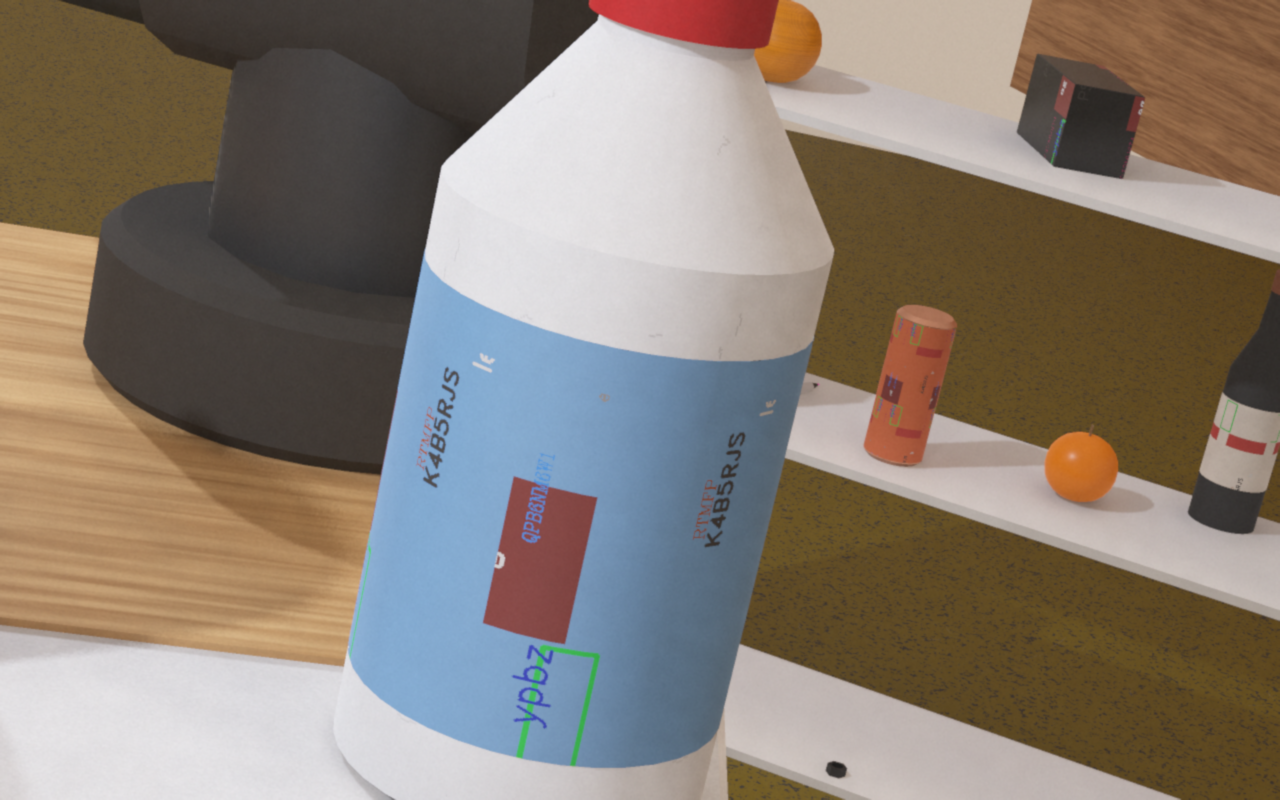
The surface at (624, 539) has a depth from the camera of 0.440 metres.
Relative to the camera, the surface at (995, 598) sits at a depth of 2.989 metres.
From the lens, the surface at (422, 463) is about 0.449 metres away.
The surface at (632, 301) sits 0.427 metres from the camera.
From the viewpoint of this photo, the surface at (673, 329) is 0.429 metres away.
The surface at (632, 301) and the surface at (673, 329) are 0.008 metres apart.
